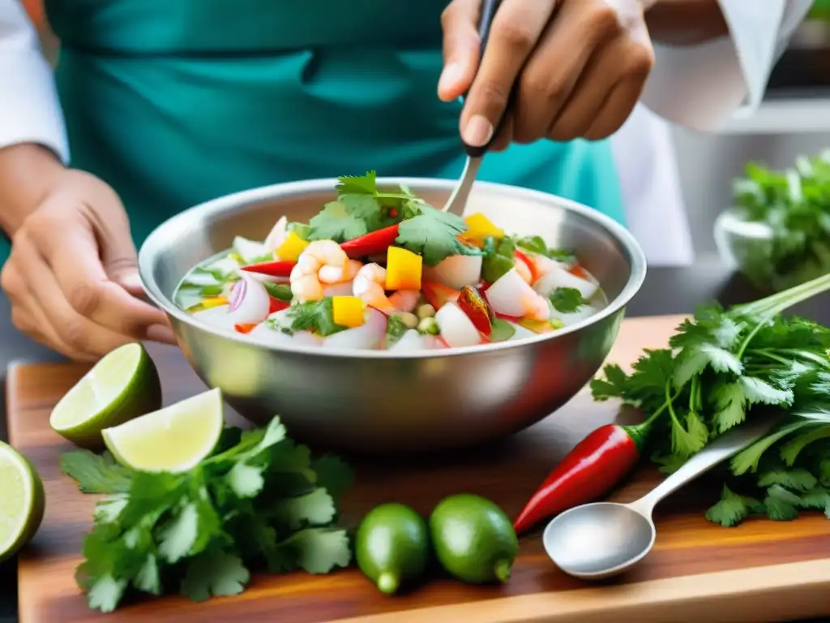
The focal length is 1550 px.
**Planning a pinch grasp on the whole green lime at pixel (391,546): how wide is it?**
around 3.0 cm

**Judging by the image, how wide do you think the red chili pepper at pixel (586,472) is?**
around 2.4 cm

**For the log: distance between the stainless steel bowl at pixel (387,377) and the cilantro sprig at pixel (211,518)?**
around 10.0 cm

